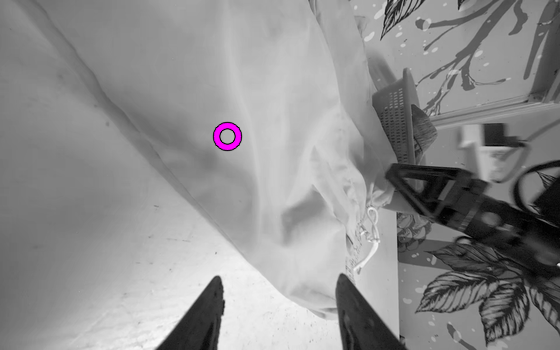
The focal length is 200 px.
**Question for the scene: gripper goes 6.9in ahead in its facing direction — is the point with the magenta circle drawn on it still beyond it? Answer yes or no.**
no

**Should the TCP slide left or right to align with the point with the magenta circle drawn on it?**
left

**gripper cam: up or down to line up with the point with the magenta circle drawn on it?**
up

